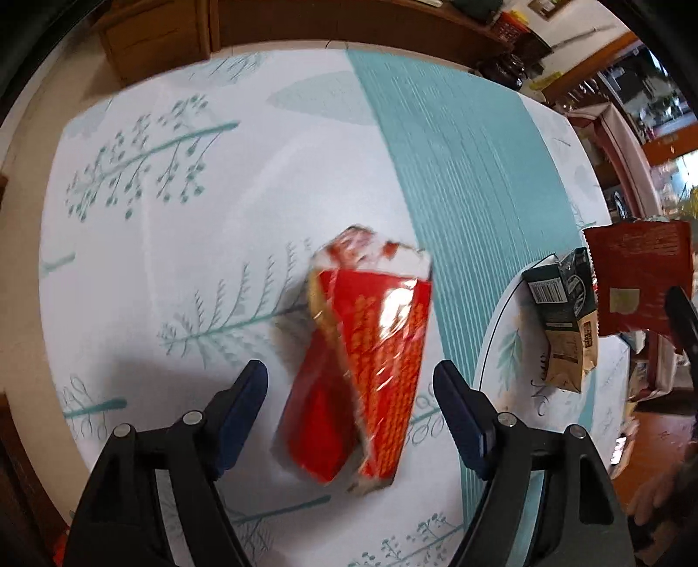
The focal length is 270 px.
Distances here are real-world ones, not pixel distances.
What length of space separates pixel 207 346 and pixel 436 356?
4.77 inches

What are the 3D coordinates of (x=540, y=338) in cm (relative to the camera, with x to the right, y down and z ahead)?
(15.3, 3.4, 17.2)

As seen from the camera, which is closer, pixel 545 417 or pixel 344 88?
pixel 344 88

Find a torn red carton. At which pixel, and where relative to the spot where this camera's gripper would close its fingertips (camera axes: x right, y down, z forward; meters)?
[362,362], offset (0.006, -0.011, -0.037)

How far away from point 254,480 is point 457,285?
6.35 inches

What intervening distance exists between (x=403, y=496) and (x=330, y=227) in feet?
0.550

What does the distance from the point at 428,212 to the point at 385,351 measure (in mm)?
96

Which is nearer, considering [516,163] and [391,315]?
[391,315]

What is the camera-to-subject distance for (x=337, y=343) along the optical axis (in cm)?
9.5

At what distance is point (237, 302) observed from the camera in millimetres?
119

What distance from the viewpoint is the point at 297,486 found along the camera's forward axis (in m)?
0.118

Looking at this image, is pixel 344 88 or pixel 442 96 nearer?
pixel 344 88

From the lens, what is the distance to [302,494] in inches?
4.64

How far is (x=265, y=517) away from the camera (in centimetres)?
11.0

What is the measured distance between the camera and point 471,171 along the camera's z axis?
16.6cm

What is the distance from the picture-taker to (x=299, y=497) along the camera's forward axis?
11.7 cm

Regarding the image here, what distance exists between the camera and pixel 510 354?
6.34 inches

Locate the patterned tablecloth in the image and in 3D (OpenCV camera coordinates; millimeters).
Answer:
(175, 210), at (-89, -44, 113)

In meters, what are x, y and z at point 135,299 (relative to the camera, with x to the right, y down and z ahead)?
(-0.107, 0.002, 0.105)
